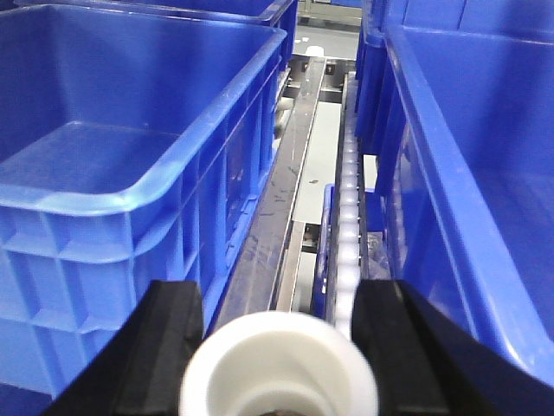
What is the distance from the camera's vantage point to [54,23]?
0.555 m

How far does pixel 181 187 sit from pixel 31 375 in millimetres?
148

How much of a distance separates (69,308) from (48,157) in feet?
1.236

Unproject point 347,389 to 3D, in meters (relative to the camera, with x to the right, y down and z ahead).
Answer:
(0.013, 0.037, 0.085)

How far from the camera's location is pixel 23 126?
21.13 inches

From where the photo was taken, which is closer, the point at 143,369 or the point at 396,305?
the point at 143,369

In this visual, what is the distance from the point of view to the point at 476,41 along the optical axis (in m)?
0.522

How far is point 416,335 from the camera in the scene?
0.090 meters

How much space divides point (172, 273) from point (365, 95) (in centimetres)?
41.5

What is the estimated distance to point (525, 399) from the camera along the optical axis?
0.065 meters

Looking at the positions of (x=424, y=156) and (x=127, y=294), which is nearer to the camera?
(x=127, y=294)

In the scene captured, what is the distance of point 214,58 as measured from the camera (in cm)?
55.6

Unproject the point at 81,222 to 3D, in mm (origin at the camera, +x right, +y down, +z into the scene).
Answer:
(-89, 13, 201)

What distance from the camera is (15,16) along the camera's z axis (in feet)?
1.626

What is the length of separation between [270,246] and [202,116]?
0.164 meters

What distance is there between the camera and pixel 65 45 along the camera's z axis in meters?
0.571

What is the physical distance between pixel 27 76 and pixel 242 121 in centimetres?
31.8

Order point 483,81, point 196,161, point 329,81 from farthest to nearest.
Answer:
1. point 329,81
2. point 483,81
3. point 196,161

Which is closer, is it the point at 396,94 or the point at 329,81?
the point at 396,94

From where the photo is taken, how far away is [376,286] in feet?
0.350

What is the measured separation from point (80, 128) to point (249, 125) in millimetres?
309

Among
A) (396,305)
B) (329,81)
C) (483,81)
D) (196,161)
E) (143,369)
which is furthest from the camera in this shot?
(329,81)

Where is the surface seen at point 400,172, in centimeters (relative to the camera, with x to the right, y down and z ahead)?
(10.5, -1.9, 37.3)
